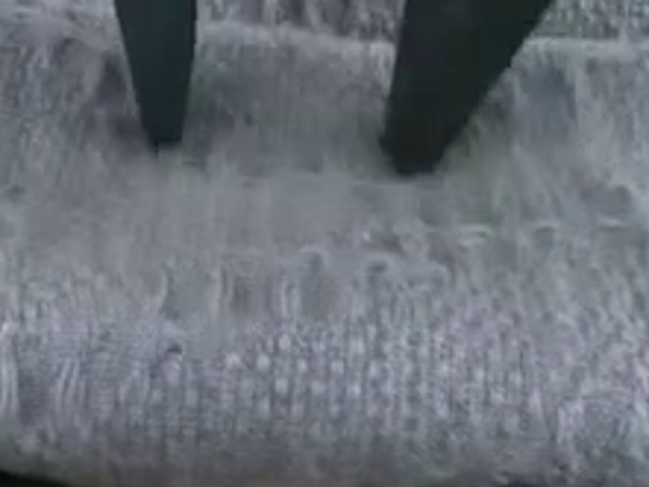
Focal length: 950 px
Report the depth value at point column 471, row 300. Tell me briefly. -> 10.3 centimeters from the camera.
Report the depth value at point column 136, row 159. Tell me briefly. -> 11.2 centimeters from the camera.
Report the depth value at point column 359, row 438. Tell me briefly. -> 9.2 centimeters from the camera.
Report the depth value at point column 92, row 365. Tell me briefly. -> 9.0 centimeters from the camera.
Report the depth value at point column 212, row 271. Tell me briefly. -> 10.0 centimeters from the camera.
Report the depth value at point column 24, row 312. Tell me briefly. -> 9.2 centimeters from the camera.
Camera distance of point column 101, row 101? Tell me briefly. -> Depth: 11.5 centimeters.
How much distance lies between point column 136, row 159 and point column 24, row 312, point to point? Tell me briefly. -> Roughly 2.7 centimeters.
